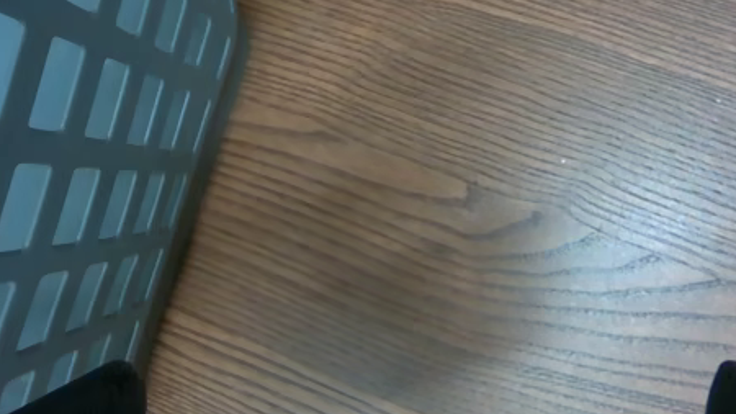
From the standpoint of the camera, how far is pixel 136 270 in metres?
0.240

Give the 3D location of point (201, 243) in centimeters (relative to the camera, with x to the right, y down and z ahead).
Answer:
(-9.1, 2.0, 30.5)

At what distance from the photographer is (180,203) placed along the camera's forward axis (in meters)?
0.265

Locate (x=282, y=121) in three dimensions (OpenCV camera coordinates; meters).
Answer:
(-0.046, -0.047, 0.296)

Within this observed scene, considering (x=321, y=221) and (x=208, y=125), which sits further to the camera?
(x=321, y=221)

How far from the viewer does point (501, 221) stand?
272 millimetres

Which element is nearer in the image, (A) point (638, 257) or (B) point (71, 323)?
(B) point (71, 323)

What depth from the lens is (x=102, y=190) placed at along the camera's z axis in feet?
0.637

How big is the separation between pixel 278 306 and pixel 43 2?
0.619ft

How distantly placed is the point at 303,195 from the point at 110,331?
11.1 cm

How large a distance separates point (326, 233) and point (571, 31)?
16.7 centimetres

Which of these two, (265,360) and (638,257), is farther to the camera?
(265,360)

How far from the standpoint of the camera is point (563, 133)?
26.6cm

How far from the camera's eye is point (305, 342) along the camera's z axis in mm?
292

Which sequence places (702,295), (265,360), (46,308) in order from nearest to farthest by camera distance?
(46,308) < (702,295) < (265,360)

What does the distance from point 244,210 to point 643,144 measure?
0.214 metres

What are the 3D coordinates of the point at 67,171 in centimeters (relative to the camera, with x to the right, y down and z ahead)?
(-9.3, -1.1, 17.3)

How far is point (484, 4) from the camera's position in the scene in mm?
275

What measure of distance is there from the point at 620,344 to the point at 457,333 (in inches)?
3.28

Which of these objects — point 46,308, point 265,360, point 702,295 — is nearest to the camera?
point 46,308

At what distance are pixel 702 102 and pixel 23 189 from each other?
0.936 feet

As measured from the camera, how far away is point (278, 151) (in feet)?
0.973

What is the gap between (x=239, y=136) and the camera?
0.989ft
